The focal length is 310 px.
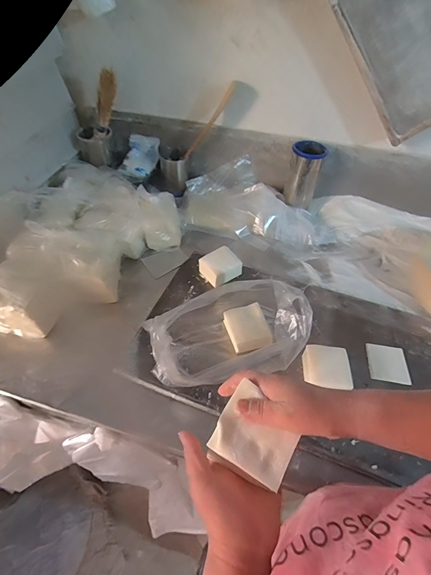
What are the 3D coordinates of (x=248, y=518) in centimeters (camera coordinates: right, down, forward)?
(3.0, 21.0, 28.1)

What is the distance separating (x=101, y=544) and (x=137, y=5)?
1590mm

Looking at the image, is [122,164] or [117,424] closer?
[117,424]

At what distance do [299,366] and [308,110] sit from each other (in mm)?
675

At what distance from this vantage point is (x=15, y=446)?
63.9cm

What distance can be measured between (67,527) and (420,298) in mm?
1325

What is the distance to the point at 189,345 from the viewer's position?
0.624 meters

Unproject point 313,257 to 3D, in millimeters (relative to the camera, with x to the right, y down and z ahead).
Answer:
(275, -84, 867)

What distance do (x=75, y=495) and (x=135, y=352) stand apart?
0.911 meters

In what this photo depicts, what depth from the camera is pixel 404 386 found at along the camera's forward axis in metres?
0.589

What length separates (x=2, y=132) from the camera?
30.07 inches

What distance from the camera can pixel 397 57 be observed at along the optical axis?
65.4cm

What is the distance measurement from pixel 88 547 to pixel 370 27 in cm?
165.0

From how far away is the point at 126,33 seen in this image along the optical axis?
2.610ft

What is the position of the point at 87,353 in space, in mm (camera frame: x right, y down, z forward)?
(-261, 134, 631)

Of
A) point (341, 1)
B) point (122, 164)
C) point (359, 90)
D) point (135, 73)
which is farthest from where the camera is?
point (122, 164)

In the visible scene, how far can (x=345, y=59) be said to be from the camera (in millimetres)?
686

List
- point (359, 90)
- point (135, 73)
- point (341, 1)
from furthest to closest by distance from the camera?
point (135, 73)
point (359, 90)
point (341, 1)

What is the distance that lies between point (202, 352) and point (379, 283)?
1.678ft

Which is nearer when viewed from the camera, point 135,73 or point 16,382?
point 16,382

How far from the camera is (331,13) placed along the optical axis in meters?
0.632

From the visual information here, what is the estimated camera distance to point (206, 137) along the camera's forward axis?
0.952 m

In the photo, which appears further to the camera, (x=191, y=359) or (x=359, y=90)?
(x=359, y=90)
